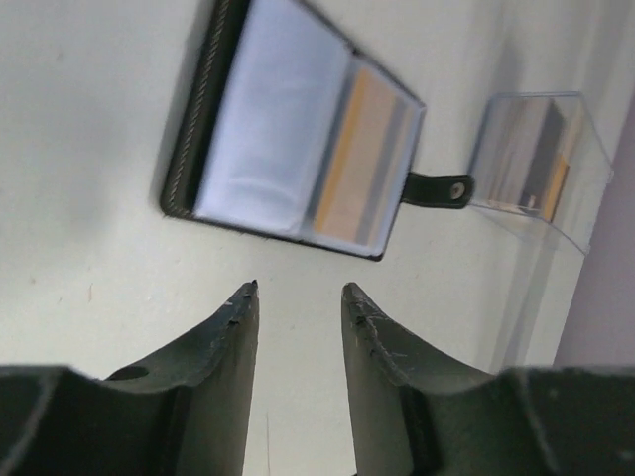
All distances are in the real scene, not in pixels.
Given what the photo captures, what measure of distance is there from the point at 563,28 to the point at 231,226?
0.430m

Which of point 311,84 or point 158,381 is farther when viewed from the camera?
point 311,84

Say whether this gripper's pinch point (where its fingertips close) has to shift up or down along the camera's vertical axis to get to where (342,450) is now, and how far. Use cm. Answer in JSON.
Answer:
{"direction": "down", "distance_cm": 13.3}

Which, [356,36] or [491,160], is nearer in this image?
[356,36]

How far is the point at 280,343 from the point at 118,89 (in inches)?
5.81

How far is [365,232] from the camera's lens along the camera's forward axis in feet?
0.819

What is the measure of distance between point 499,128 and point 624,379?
1.121 ft

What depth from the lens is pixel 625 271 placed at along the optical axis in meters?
0.744

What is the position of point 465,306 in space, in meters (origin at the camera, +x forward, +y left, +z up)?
(0.413, -0.142, -0.066)

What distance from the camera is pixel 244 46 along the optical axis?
165 mm

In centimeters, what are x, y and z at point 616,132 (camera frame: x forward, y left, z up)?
(71.6, -49.4, 17.5)

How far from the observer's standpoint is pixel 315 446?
27.9cm

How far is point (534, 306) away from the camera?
595 millimetres

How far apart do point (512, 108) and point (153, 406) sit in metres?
0.358

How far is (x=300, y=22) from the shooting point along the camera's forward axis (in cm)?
18.2

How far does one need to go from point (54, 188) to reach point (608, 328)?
872 mm

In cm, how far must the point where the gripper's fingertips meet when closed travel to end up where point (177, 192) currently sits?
6.1

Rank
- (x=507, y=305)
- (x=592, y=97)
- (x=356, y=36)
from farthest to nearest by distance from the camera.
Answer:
(x=592, y=97) → (x=507, y=305) → (x=356, y=36)

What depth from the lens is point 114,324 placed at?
0.160m

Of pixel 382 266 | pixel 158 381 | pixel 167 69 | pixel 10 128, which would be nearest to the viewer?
pixel 158 381

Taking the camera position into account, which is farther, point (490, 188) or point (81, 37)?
point (490, 188)

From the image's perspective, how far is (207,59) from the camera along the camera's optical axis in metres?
0.159

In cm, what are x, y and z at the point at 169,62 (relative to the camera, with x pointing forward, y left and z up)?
(15.3, 5.4, 6.4)

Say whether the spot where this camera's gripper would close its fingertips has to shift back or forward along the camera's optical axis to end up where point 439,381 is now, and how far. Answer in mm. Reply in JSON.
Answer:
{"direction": "back", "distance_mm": 81}

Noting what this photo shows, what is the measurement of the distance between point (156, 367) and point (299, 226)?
0.138 meters

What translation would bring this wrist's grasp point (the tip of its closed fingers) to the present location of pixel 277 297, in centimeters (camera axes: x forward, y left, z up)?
(7.2, 1.5, -1.2)

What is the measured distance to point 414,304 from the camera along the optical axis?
0.334 meters
